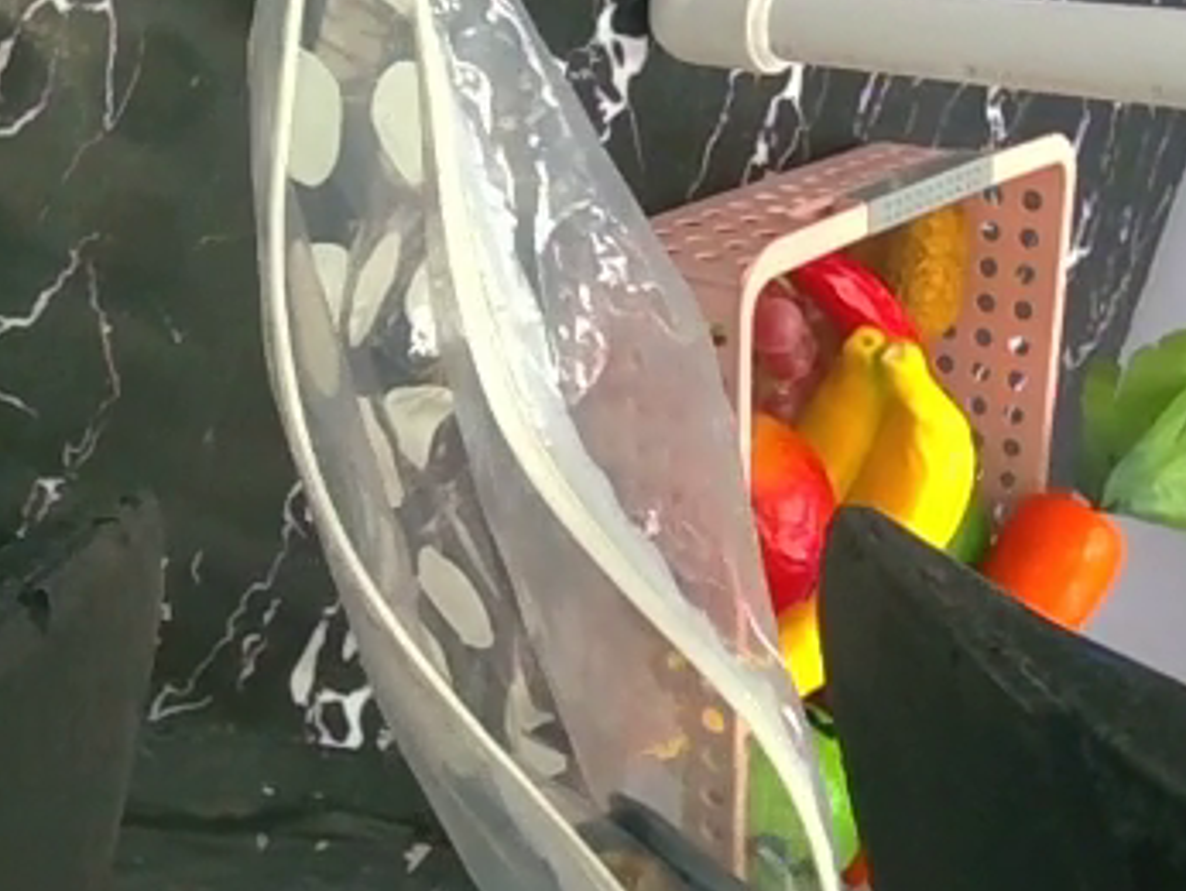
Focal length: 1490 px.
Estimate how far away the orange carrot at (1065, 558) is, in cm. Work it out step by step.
Actual size ≈ 4.5 cm
Edges: (1008, 523), (1110, 587)
Size in the image = sqrt((1110 - 1008)^2 + (587 - 523)^2) = 120 px
Distance from the camera = focal length * actual size / size in the image = 1490 * 4.5 / 120 = 55.9 cm
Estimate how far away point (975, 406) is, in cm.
60.9
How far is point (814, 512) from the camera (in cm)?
48.4
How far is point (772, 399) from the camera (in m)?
0.517
